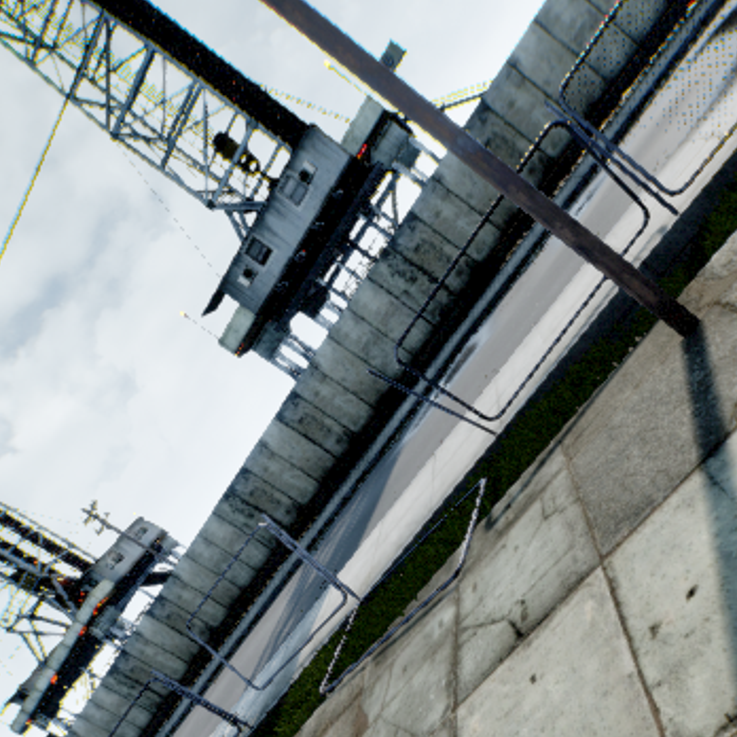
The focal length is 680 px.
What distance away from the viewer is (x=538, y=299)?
14.9 m

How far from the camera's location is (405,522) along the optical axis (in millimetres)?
11792

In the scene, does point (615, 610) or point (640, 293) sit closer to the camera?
point (615, 610)

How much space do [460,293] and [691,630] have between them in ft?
65.3

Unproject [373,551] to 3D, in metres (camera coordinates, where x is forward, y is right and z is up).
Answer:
(12.59, 0.11, -3.54)

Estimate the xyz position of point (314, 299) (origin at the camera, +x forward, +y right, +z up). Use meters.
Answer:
(38.46, -2.85, 3.45)

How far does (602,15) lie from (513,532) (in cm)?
1860

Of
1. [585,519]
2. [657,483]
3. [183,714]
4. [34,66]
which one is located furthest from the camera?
[34,66]

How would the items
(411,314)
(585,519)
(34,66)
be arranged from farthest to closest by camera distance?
1. (34,66)
2. (411,314)
3. (585,519)

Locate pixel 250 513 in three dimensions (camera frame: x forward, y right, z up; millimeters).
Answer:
(26220, -4567, -5788)

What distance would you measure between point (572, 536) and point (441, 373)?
15102 mm

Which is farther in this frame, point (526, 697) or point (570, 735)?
point (526, 697)

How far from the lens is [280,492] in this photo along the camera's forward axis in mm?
25829

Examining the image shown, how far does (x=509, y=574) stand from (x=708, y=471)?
2438 millimetres

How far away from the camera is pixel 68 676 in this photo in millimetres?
42840

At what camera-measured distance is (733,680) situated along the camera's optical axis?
3098mm

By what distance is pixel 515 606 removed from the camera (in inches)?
227

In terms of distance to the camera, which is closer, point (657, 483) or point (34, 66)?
point (657, 483)

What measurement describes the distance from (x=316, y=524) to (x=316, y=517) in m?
1.37

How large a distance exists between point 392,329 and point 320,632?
13141 millimetres

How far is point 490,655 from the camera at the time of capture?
5582 mm

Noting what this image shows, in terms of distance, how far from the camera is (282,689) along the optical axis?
12.0m

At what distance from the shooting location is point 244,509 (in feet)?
86.0
